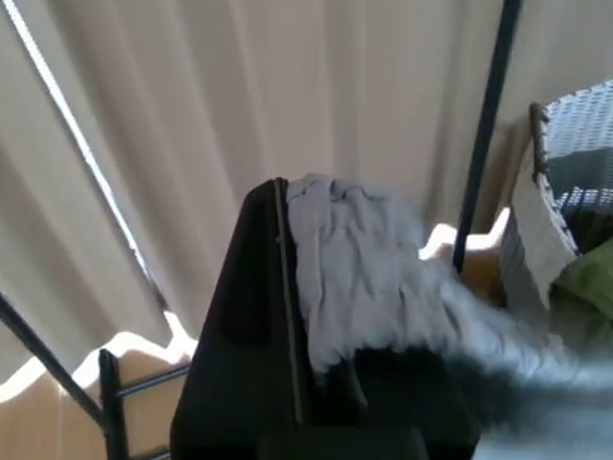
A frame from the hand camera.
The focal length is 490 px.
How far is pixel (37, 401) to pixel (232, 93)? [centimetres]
82.6 cm
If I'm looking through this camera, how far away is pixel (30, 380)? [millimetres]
1071 mm
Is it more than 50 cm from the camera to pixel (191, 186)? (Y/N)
Y
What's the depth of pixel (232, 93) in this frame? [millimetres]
754 mm
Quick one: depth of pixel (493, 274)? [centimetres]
117.1 cm
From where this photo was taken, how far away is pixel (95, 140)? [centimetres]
69.8 cm
